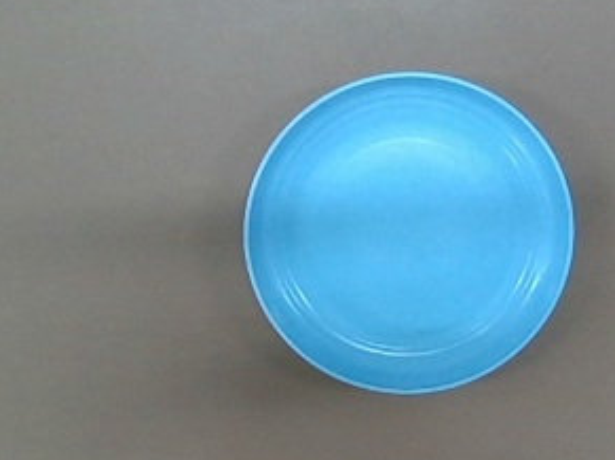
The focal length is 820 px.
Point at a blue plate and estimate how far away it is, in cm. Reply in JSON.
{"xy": [408, 216], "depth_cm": 50.9}
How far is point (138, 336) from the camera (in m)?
0.53
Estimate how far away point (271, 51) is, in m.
0.48
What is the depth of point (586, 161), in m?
0.51
